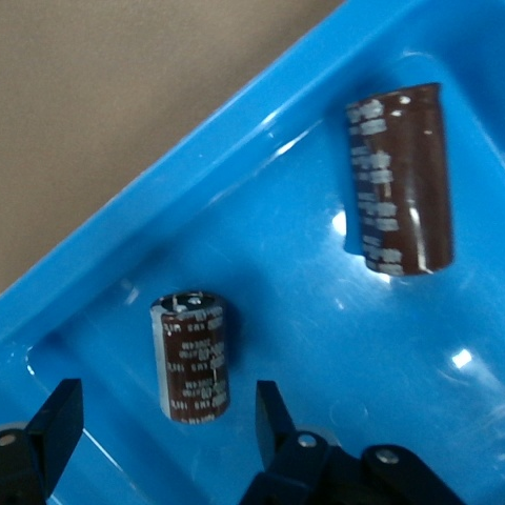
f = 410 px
If I'm looking through this camera, how far away is the dark brown cylindrical capacitor at (399,163)? That's 13.1 centimeters.
What length does the dark brown cylindrical capacitor at (399,163) have? Best guess, 6.0 centimeters.
